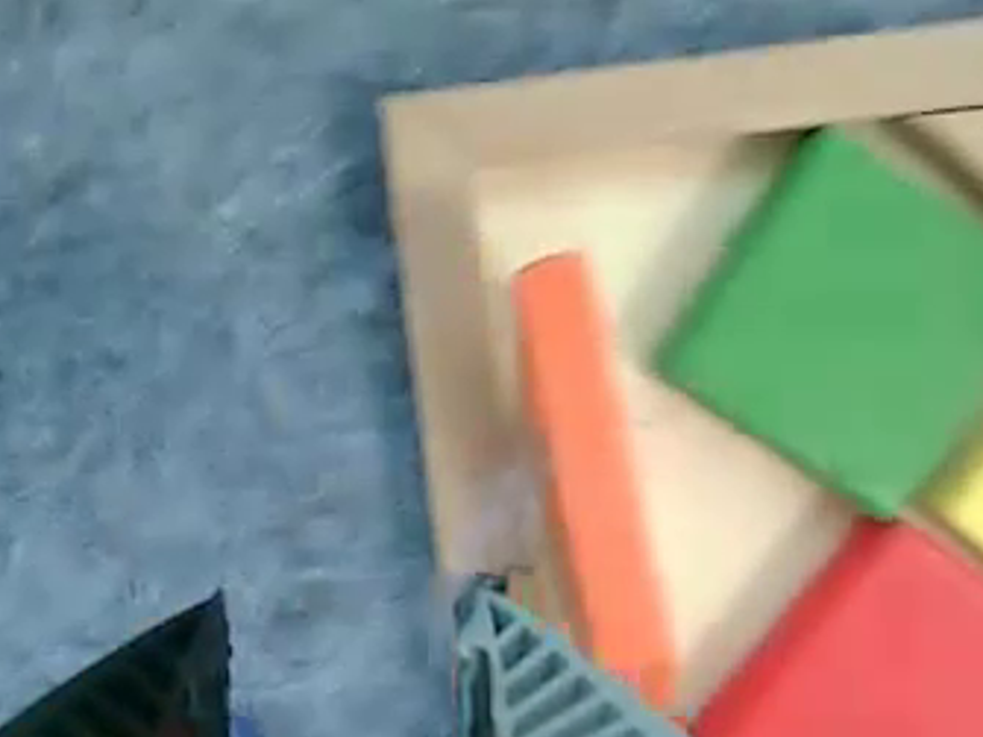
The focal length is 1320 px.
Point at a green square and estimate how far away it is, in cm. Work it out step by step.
Location: (870, 315)
Edges: (784, 452), (955, 199)
Size in the image = √((955 − 784)² + (452 − 199)²) = 305 px
Real size ≈ 3.4 cm
Depth = focal length × real size ÷ size in the image = 1320 × 3.4 ÷ 305 = 14.7 cm
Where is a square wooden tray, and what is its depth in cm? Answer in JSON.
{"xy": [635, 168], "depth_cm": 16.1}
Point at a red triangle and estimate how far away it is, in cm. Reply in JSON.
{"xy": [919, 726], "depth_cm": 16.8}
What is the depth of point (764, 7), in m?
0.159
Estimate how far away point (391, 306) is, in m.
0.168
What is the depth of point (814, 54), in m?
0.151
